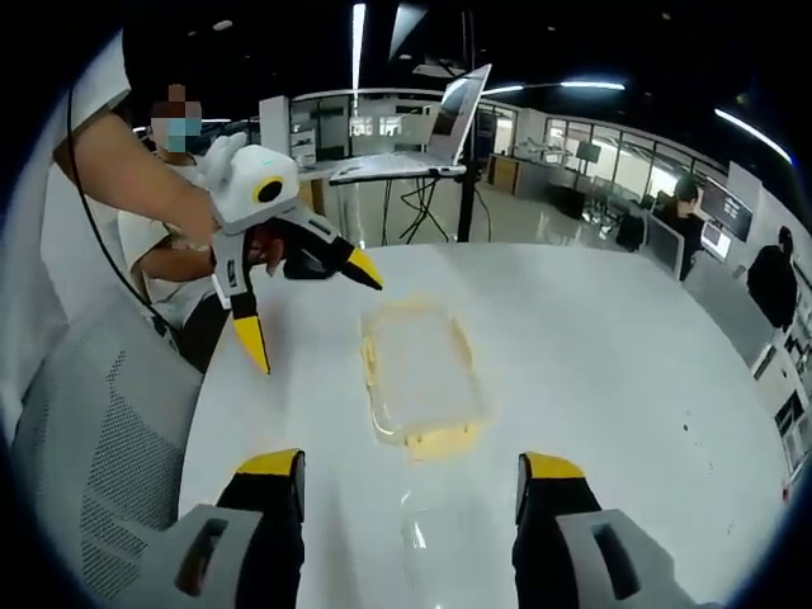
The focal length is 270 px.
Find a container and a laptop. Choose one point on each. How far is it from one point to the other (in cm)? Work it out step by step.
Container: at (412, 376), depth: about 26.8 cm
Laptop: at (454, 124), depth: about 45.2 cm
Gap across the image: about 49.5 cm
Depth gap = 45.2 - 26.8 = 18.4 cm
Distance = sqrt(gap across the image^2 + depth gap^2) = sqrt(49.5^2 + 18.4^2) = 52.8 cm
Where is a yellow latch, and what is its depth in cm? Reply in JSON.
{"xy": [438, 442], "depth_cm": 21.3}
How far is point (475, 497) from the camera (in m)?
0.174
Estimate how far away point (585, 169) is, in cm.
342.0
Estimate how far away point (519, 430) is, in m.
0.218
